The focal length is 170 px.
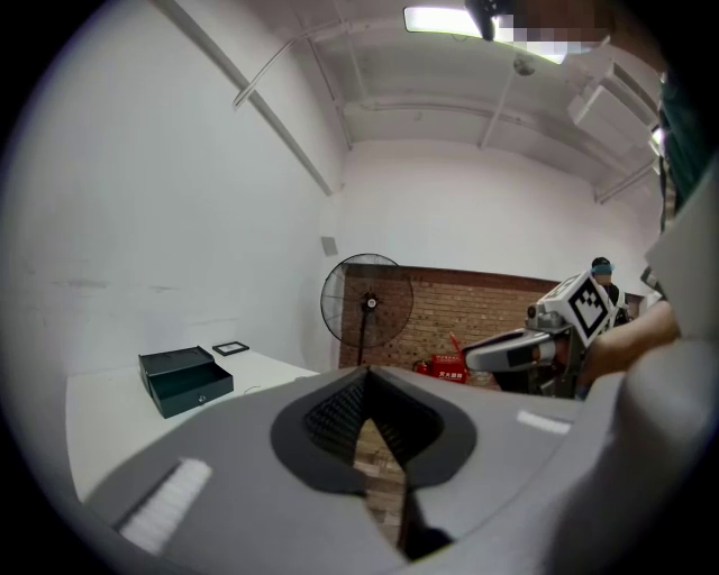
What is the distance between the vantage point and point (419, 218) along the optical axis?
165.6cm

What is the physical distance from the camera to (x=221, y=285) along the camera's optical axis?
27.47 inches

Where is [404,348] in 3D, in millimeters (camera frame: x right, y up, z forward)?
(479, -694, 1776)

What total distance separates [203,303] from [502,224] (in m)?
2.543

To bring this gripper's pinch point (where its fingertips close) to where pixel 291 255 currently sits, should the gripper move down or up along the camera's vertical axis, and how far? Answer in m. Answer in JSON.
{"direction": "up", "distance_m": 0.291}

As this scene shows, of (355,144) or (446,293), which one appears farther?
(355,144)

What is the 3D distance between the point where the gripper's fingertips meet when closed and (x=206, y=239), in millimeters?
896

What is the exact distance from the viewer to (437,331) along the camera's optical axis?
1.726 metres

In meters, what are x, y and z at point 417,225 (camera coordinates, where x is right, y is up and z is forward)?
(0.577, 0.630, 1.652)

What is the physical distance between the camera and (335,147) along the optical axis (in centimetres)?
160.3

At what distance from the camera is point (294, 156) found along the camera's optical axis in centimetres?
110.3

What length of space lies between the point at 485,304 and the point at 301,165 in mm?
2297

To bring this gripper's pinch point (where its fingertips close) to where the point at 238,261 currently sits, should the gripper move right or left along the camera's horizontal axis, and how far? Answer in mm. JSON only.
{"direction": "left", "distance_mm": 667}

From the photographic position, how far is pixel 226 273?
2.362 ft

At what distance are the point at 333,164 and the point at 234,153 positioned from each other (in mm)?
1232

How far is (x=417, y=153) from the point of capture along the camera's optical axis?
1.759m

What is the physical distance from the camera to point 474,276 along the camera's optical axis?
1693 millimetres

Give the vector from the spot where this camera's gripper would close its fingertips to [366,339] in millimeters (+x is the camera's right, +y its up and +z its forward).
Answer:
(40, -438, 1394)

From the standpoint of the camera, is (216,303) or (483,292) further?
(483,292)

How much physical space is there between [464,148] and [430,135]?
476 millimetres

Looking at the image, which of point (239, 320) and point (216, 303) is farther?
point (239, 320)

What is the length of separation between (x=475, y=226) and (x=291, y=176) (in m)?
1.804

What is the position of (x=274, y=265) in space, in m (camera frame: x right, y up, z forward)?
(-0.593, 0.139, 1.081)

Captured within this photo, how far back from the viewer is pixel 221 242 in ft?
2.215

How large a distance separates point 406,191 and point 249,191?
1.554m

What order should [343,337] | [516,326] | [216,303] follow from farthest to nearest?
[516,326], [343,337], [216,303]

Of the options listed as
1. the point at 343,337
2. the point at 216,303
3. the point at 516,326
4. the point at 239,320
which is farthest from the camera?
the point at 516,326
